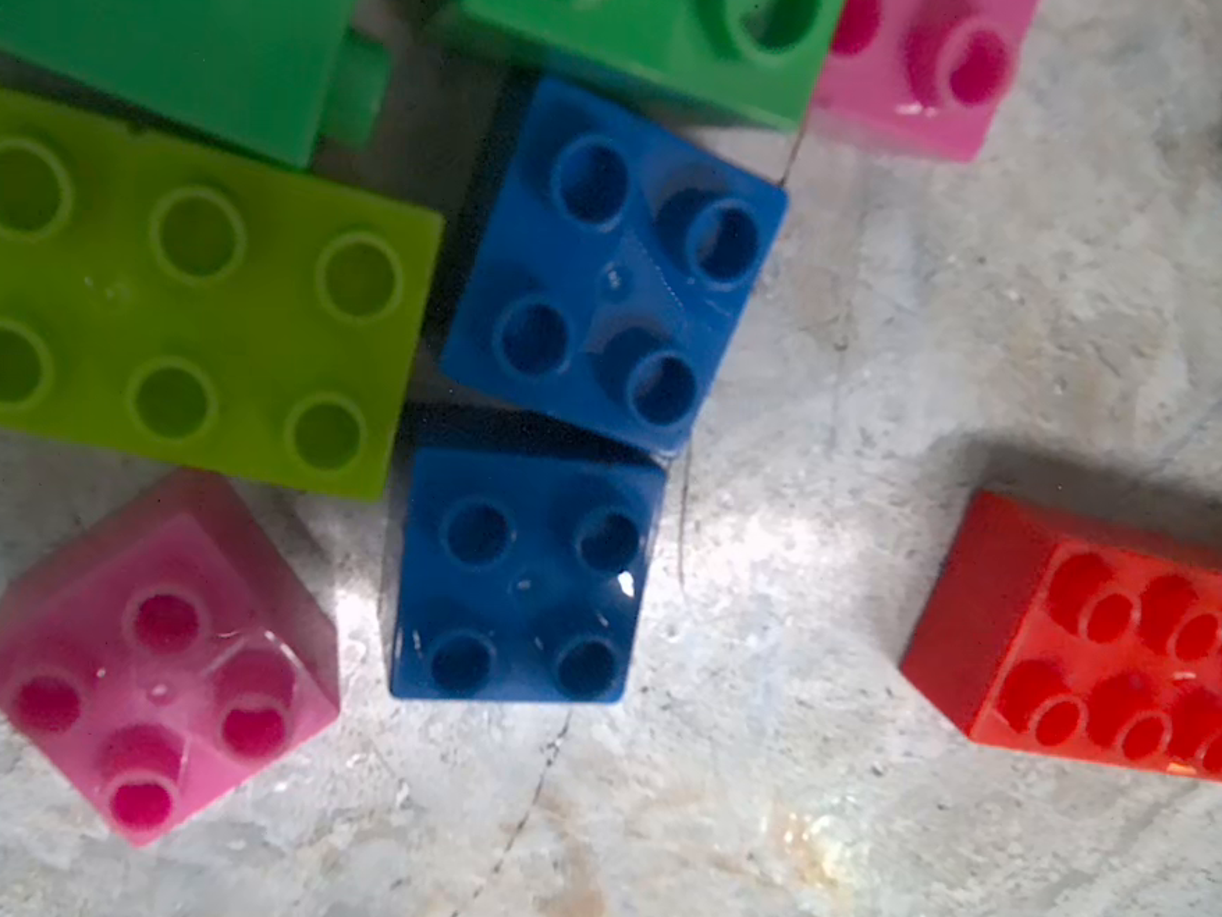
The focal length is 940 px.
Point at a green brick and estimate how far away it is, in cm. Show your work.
Pixel: (29, 265)
Opposite edges: (35, 431), (106, 118)
Span in pixels = √((106 − 35)² + (431 − 118)²) = 321 px
True span ≈ 3.0 cm
Depth = focal length × true span ÷ span in pixels = 940 × 3.0 ÷ 321 = 8.8 cm
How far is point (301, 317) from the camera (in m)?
0.098
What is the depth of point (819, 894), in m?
0.173
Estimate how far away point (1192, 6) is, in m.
0.129
